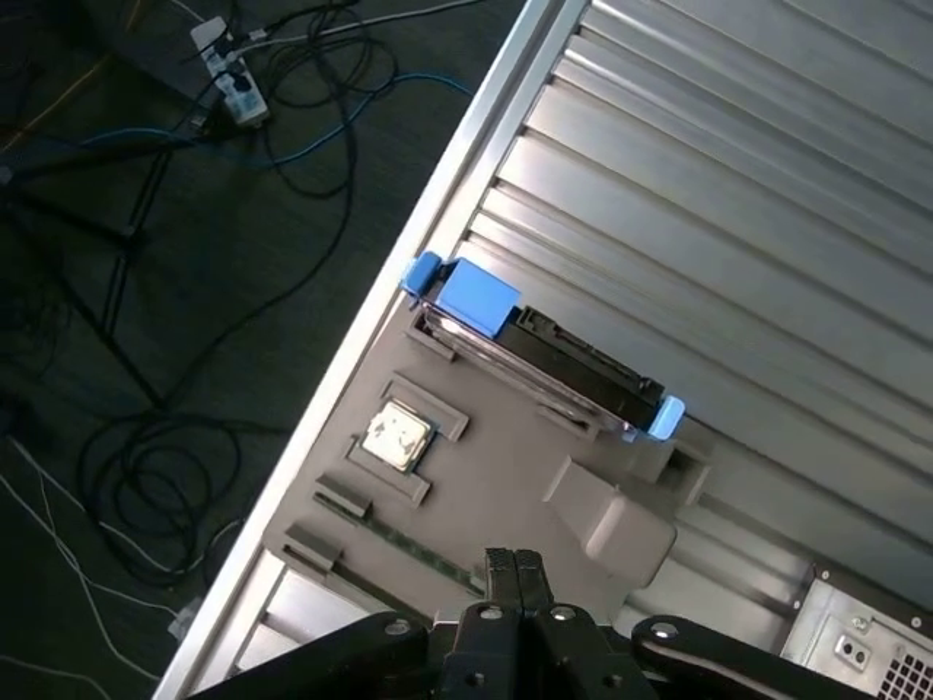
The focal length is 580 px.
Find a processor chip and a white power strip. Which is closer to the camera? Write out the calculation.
Processor chip: at (397, 436), depth ≈ 35.2 cm
White power strip: at (248, 105), depth ≈ 119.5 cm
Compare the depths: 35.2 < 119.5
Closer: processor chip
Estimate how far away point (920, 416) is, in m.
0.38
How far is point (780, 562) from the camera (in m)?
0.37
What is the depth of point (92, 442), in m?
1.20
